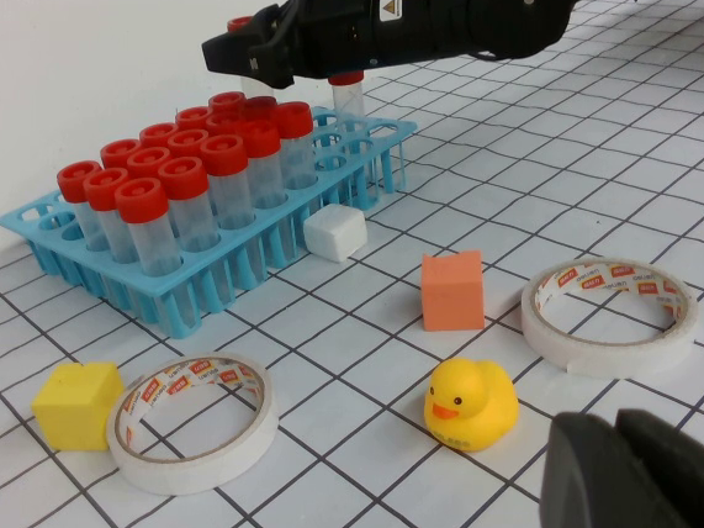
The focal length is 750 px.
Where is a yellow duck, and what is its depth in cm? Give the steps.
Location: (470, 396)
Edges: (425, 400), (518, 410)
Size in pixels = √((518 − 425)² + (410 − 400)²) = 94 px
Real size ≈ 5.0 cm
Depth = focal length × real size ÷ size in pixels = 750 × 5.0 ÷ 94 = 39.9 cm
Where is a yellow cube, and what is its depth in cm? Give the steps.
Location: (73, 404)
Edges: (77, 364), (77, 449)
Size in pixels = 449 − 364 = 85 px
Real size ≈ 4.8 cm
Depth = focal length × real size ÷ size in pixels = 750 × 4.8 ÷ 85 = 42.4 cm
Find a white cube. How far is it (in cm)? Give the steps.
Location: (335, 231)
Edges: (303, 233), (366, 233)
Size in pixels = 366 − 303 = 63 px
Real size ≈ 4.8 cm
Depth = focal length × real size ÷ size in pixels = 750 × 4.8 ÷ 63 = 57.1 cm
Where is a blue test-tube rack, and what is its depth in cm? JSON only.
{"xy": [353, 157], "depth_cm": 59.5}
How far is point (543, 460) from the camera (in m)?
0.379
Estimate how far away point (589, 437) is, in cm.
10.2
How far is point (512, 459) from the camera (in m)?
0.383
